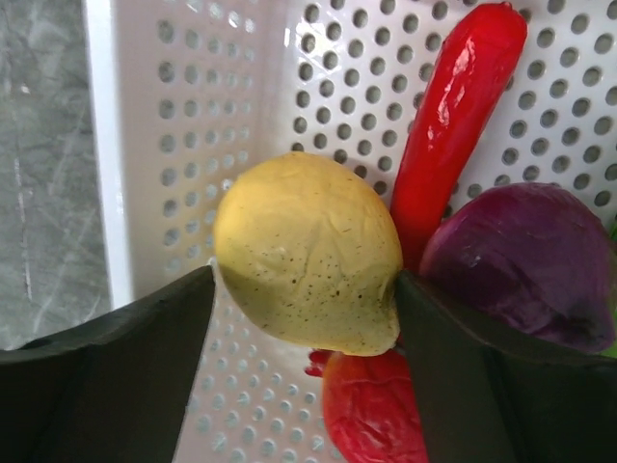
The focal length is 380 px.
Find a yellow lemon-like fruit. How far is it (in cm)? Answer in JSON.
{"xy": [307, 246], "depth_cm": 12.6}
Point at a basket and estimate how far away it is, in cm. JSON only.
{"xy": [208, 89], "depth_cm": 14.3}
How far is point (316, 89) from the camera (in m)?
0.173
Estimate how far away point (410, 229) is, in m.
0.152
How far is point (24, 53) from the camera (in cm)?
20.3
